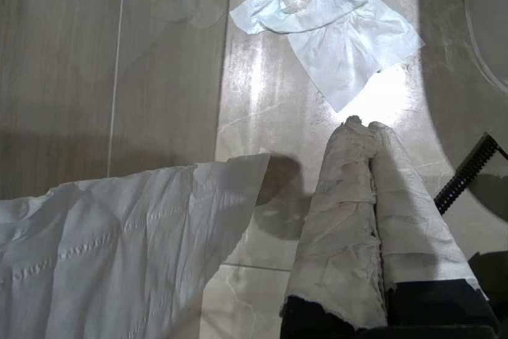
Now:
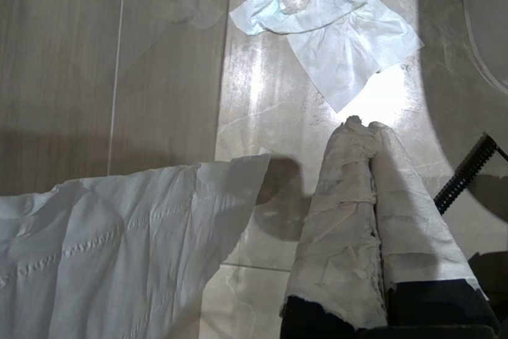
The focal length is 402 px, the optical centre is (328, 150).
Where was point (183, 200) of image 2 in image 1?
[182, 201]
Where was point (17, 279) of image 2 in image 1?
[12, 283]
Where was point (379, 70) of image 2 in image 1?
[379, 69]
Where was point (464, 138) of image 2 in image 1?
[464, 138]
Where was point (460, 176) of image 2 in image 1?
[461, 176]
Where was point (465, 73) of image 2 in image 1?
[466, 72]
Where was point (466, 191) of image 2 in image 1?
[467, 190]
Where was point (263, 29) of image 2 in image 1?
[263, 29]
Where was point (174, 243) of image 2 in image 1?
[173, 244]
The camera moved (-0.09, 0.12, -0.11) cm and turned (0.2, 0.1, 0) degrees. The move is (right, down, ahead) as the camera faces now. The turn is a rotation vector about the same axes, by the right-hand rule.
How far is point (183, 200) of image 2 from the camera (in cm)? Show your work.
Match in image 1: (182, 201)
Lens distortion: small
With the camera's turn undone = (182, 201) rotated by (-0.2, -0.1, 0) degrees = (181, 202)
Disparity in x = 181 − 183 = -2 px, too small to triangulate
Estimated depth ≈ 22.5 cm
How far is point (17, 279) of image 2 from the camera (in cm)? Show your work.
Match in image 1: (12, 283)
Lens distortion: too large to triangulate
Estimated depth ≈ 10.6 cm
